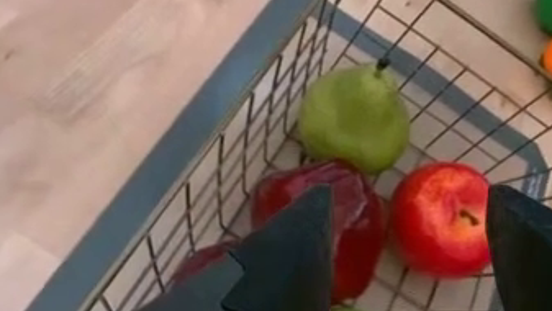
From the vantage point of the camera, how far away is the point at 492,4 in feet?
1.714

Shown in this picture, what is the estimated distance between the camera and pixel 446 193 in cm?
33.6

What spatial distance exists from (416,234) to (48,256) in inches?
8.59

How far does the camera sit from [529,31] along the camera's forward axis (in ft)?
1.722

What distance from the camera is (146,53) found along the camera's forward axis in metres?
0.394

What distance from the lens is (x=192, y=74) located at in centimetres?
39.8

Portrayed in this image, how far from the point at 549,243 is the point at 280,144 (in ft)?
1.066

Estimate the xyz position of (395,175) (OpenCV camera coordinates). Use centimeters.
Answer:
(9.5, 1.6, 41.3)

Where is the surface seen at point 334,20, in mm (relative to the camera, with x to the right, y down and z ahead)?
(52, -118, 455)

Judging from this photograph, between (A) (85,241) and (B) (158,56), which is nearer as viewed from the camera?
(A) (85,241)

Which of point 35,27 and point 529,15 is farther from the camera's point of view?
point 529,15

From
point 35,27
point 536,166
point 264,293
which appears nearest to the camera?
point 264,293

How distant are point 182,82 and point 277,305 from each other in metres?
0.343

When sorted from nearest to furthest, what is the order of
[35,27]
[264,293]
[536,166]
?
1. [264,293]
2. [35,27]
3. [536,166]

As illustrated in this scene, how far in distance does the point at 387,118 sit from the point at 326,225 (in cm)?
26.8

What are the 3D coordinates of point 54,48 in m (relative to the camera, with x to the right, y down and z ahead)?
(-0.146, -0.072, 0.376)

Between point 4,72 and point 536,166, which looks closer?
point 4,72

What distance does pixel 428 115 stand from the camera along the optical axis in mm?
445

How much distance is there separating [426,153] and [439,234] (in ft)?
0.382

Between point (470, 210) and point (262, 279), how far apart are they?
0.957 feet

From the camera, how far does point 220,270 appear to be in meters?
0.071

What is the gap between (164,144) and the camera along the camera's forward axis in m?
0.373

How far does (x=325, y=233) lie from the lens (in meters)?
0.089
